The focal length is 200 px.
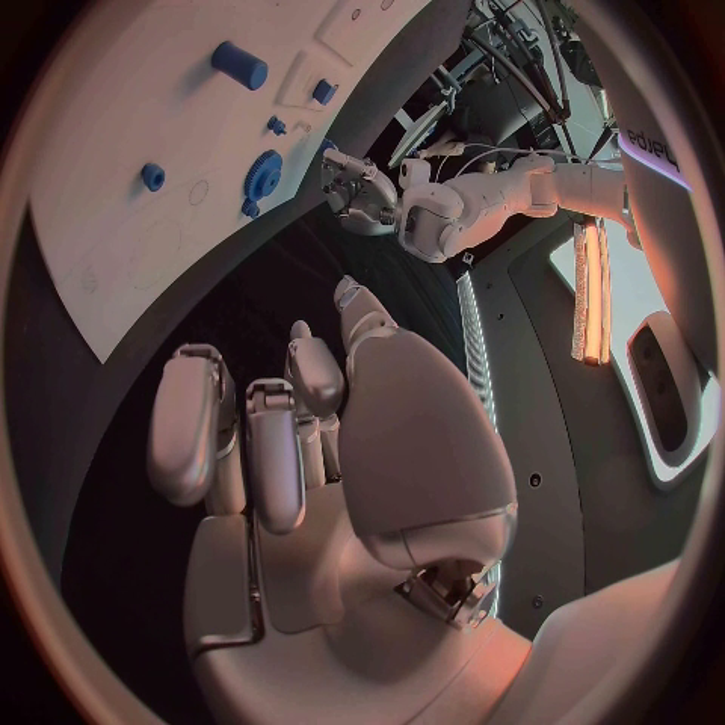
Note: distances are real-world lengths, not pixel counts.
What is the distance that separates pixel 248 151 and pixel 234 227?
0.105 meters

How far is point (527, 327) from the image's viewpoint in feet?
4.781

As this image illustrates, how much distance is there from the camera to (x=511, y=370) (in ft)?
4.693

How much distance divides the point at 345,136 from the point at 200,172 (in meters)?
0.352

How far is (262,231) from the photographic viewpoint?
35.7 centimetres

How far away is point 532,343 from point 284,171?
1.946m

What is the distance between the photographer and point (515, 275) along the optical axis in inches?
71.98

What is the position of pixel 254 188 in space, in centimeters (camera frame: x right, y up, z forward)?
(-12.8, 17.4, 19.9)

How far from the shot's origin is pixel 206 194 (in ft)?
0.473

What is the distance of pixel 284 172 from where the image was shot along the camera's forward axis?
0.853 ft

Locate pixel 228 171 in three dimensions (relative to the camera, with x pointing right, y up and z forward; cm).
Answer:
(-13.5, 16.0, 15.2)

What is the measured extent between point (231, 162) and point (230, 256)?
0.182 meters

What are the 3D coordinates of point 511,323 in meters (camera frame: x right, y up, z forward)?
(1.497, 0.297, 1.636)

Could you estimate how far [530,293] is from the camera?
155.7 centimetres

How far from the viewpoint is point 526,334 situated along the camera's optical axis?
144.2cm

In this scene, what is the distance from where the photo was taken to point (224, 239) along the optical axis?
249mm
